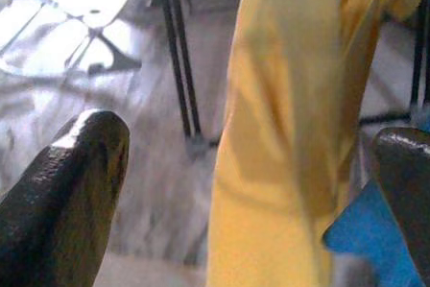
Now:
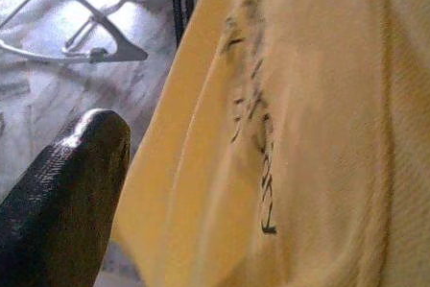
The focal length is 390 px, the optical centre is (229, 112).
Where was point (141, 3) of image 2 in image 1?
[131, 20]
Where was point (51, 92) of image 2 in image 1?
[54, 106]
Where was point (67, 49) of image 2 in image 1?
[66, 67]
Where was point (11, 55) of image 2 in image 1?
[13, 77]
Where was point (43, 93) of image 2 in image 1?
[47, 108]
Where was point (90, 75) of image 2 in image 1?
[89, 88]
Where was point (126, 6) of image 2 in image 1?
[117, 23]
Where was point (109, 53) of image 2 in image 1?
[106, 66]
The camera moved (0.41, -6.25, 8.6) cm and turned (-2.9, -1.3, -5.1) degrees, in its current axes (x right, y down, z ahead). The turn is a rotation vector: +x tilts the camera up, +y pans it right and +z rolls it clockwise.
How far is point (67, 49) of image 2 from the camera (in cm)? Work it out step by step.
Match in image 1: (66, 67)
Lens distortion: small
Corrected for the turn = (66, 67) rotated by (2.9, 1.3, 5.1) degrees = (81, 33)
Parallax in y = 33 − 49 = -16 px
Pixels from centre = 33 − 112 = -79 px
Depth = (focal length × move down − pixels from centre × move ahead) ÷ parallax = (390 × (-6.25) − (-79) × 8.6) ÷ (-16) = (-2437.5 − (-679.4)) ÷ (-16) = -1758.1 ÷ (-16) = 109.9 cm
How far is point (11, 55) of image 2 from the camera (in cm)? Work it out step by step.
Match in image 1: (13, 77)
Lens distortion: small
Corrected for the turn = (13, 77) rotated by (2.9, 1.3, 5.1) degrees = (28, 39)
Parallax in x = 28 − 11 = 17 px
Pixels from centre = 28 − 229 = -201 px
Depth = (focal length × move right − pixels from centre × move ahead) ÷ parallax = (390 × 0.41 − (-201) × 8.6) ÷ 17 = (159.9 − (-1728.6)) ÷ 17 = 1888.5 ÷ 17 = 111.1 cm
